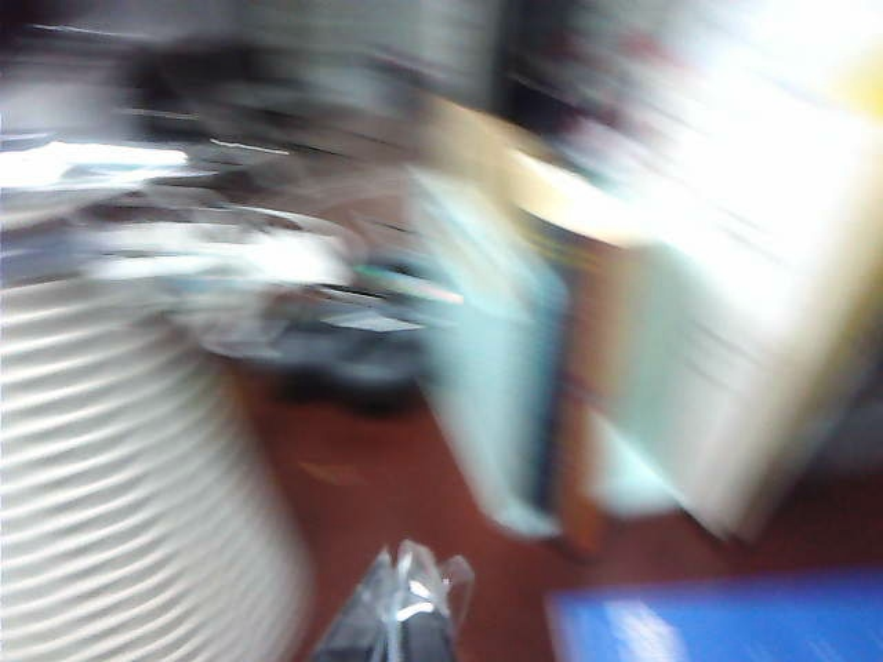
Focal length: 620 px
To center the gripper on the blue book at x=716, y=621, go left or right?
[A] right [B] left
A
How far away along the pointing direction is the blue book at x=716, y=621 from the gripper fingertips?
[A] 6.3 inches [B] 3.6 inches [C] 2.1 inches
A
